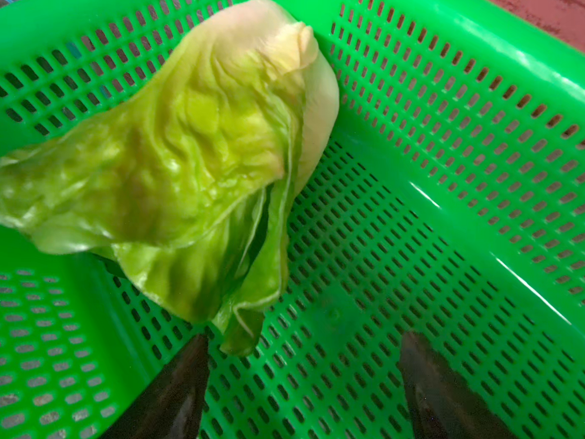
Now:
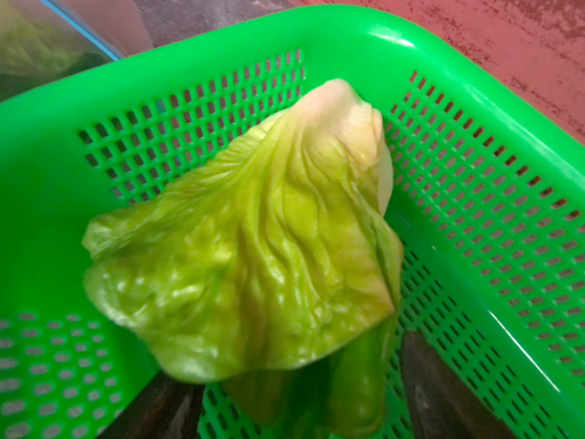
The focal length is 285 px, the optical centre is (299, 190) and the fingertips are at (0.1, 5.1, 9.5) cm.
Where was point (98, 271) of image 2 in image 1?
out of view
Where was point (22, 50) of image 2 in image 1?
out of view
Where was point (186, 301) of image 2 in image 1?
[71, 195]
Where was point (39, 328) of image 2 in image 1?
out of view
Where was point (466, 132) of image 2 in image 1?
[402, 32]
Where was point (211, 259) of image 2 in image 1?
[100, 158]
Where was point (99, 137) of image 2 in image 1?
[14, 89]
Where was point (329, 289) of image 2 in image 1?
[224, 171]
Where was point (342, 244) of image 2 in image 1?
[242, 132]
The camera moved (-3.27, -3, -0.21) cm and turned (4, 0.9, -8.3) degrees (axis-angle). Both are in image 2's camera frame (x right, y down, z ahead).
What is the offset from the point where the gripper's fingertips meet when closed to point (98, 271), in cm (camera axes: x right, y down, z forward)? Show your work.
In image 1: out of view, so can't triangulate
Depth ~ 8.5 cm
Right of the camera = (x - centre x) * depth / focal length = (98 - 299) * 8.5 / 285 = -6.0 cm
Down from the camera = (y - centre y) * depth / focal length = (271 - 190) * 8.5 / 285 = 2.4 cm
From the fingertips = (right, down, depth) - fingertips = (-6.0, 2.4, 8.5) - (0.1, 5.1, 9.5) = (-6.1, -2.7, -1.0) cm
Between the fingers? no
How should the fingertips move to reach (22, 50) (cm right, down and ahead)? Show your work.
In image 1: out of view, so can't triangulate
Depth ~ 12.2 cm
Right of the camera ~ -11.9 cm
Down from the camera ~ -5.6 cm
From the fingertips = (right, down, depth) - fingertips = (-11.9, -5.6, 12.2) - (0.1, 5.1, 9.5) = (-12.0, -10.7, 2.7) cm
Between the fingers? no
